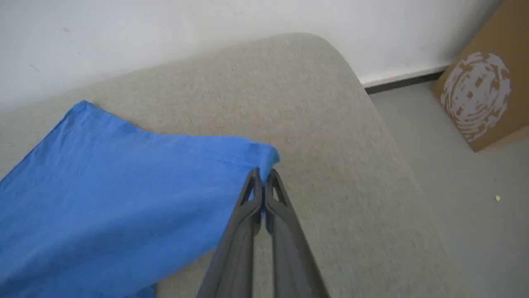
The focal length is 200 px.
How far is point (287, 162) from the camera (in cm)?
22.6
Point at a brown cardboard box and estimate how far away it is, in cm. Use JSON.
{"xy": [484, 94], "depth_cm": 50.0}
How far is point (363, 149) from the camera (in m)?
0.234
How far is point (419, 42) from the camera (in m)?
0.532
